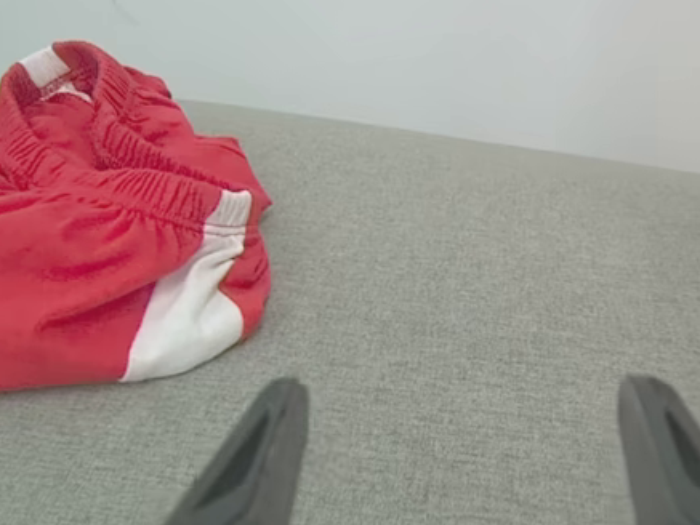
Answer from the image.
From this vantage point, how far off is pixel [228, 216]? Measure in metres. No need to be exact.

About 0.29 m

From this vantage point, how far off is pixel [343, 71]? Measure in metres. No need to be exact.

About 0.68 m

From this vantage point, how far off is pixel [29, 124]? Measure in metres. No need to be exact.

About 0.36 m

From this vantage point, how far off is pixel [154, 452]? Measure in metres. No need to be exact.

About 0.24 m

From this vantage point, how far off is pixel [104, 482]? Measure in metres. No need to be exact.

About 0.23 m

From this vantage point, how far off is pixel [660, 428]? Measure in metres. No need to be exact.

About 0.09 m

